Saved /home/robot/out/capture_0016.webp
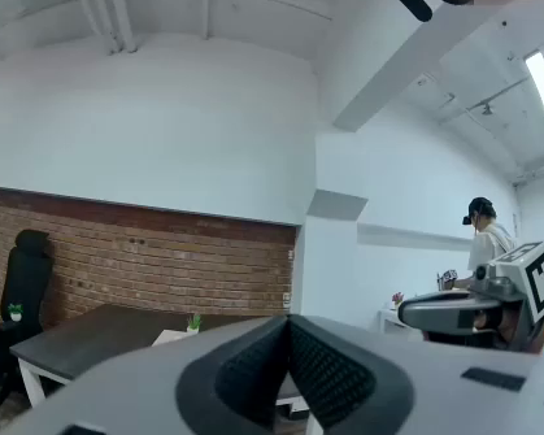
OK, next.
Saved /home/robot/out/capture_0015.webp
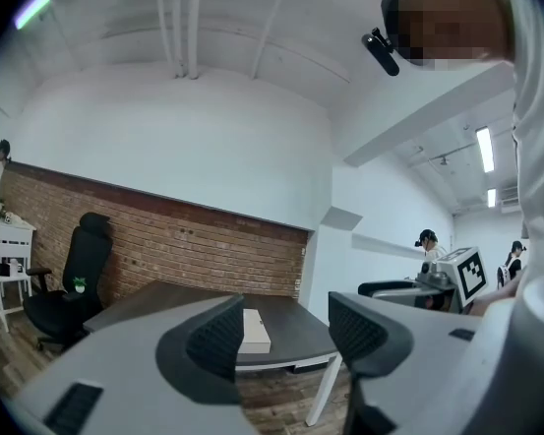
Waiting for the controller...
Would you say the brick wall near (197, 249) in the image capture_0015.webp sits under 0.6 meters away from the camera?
No
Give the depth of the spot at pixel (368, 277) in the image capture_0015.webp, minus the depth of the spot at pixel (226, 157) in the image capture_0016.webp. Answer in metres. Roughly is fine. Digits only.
0.3
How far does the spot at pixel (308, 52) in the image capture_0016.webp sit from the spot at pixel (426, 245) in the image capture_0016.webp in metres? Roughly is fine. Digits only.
2.4
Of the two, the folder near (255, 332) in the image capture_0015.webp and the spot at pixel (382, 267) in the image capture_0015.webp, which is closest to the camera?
folder near (255, 332) in the image capture_0015.webp
